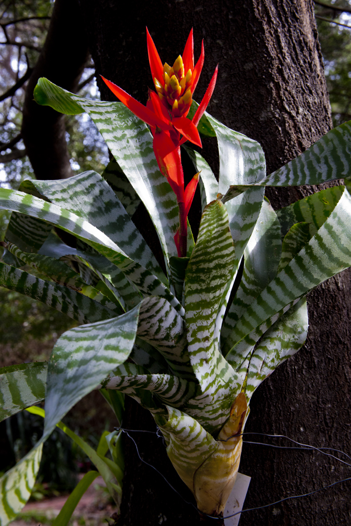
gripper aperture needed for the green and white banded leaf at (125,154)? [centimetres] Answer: 5.5 centimeters
